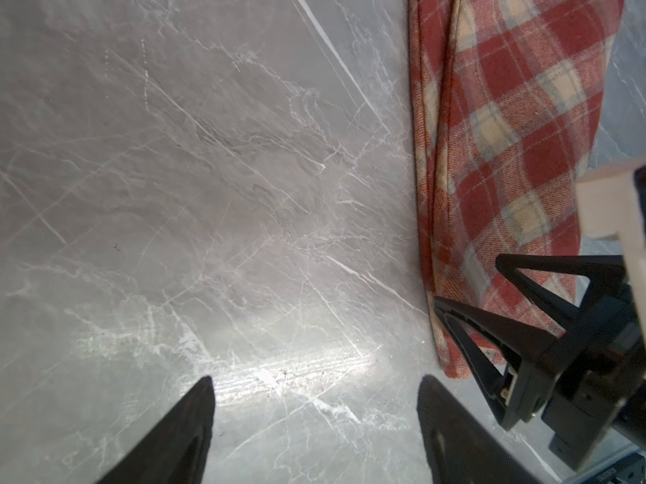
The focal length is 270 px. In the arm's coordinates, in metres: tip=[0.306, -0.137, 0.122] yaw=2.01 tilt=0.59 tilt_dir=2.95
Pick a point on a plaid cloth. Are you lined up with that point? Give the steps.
Plaid cloth: pixel (510, 61)
Where the gripper would land: (259, 313)
Error right in the picture ≈ 0.234 m
Error up in the picture ≈ 0.208 m
Picture right, in the arm's axes = (cos(yaw), sin(yaw)) = (cos(2.01), sin(2.01)) = (-0.425, 0.905)
Picture up, in the arm's axes = (-sin(yaw), cos(yaw)) = (-0.905, -0.425)
Move = error right · picture right + error up · picture up = 0.234 · (-0.425, 0.905) + 0.208 · (-0.905, -0.425) = (-0.288, 0.123) m
Goal = tip + move = (0.306, -0.137) + (-0.288, 0.123) = (0.018, -0.014) m
Distance to move = √((-0.288)² + 0.123²) = 0.313 m
Lined up (within 0.02 m)? 0.313 ≥ 0.02, so no
